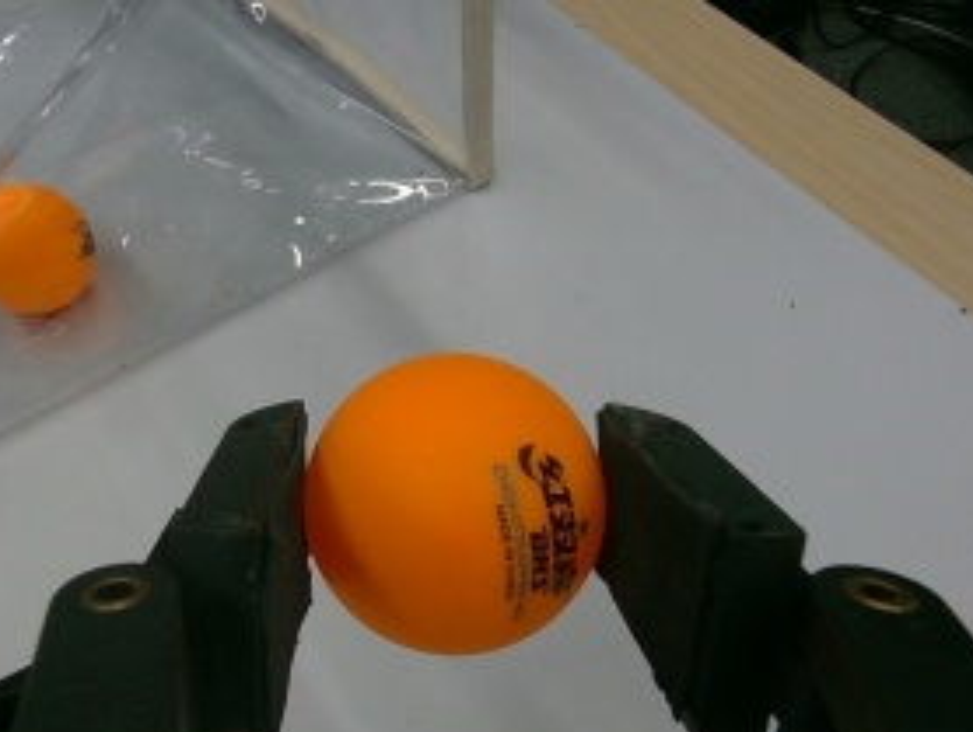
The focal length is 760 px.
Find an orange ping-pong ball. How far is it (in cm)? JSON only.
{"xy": [22, 229], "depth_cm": 22.1}
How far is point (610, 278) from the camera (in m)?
0.265
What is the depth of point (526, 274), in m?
0.265
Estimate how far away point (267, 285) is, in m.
0.259
